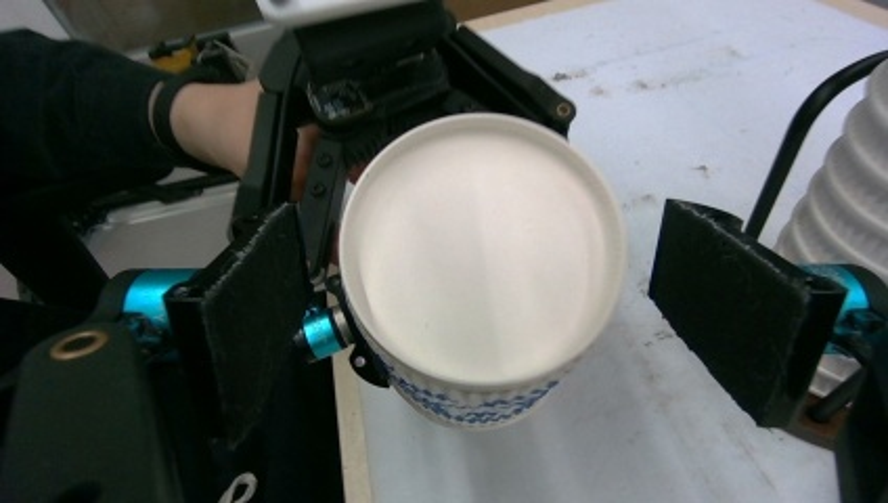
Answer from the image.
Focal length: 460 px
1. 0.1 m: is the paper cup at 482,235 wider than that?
no
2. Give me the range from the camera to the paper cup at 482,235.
approximately 9.2 cm
